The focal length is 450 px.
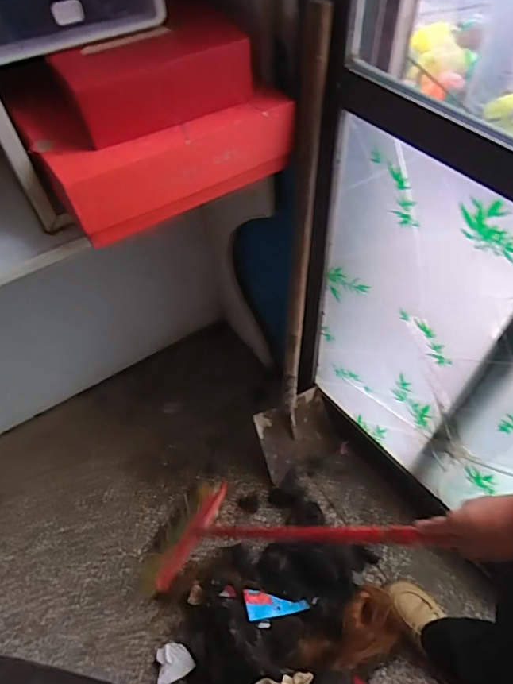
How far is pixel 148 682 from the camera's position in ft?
3.113

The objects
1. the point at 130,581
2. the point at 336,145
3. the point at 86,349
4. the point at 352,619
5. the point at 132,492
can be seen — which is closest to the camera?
the point at 336,145

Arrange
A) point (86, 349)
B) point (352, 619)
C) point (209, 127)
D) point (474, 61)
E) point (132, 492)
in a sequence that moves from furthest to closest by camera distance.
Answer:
point (86, 349)
point (132, 492)
point (352, 619)
point (474, 61)
point (209, 127)

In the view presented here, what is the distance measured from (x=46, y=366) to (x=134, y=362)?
0.785 ft

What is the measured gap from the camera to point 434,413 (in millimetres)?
867

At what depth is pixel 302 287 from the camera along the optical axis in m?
0.834

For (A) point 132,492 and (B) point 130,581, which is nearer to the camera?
(B) point 130,581

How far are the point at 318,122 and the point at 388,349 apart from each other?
423 mm

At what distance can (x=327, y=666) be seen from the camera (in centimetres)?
87.0

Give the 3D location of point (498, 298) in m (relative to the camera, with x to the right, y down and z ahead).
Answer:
(0.326, -0.059, 0.596)

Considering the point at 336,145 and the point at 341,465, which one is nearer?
the point at 336,145

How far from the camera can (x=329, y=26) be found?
538 millimetres

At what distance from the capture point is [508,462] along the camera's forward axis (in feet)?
2.497

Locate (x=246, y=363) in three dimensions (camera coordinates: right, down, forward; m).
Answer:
(-0.029, 0.066, 1.384)

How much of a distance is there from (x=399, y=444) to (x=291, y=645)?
47.4 cm

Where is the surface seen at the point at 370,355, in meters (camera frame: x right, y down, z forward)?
(0.238, 0.028, 0.930)

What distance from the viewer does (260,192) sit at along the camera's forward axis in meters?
0.834

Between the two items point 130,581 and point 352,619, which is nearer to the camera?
point 352,619

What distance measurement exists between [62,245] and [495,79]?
73.9cm

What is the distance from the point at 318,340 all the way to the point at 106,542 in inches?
28.20

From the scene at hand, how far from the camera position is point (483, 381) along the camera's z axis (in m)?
0.710

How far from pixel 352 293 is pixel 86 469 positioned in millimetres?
871

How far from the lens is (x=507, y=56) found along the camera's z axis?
0.699 meters
